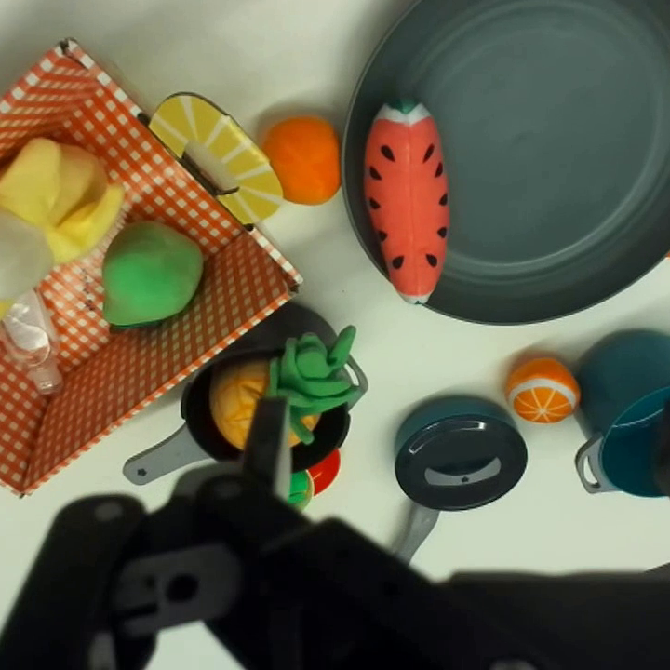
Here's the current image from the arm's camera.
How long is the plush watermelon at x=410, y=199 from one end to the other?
126mm
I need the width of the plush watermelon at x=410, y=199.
51mm
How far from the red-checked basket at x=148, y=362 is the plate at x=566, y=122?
325mm
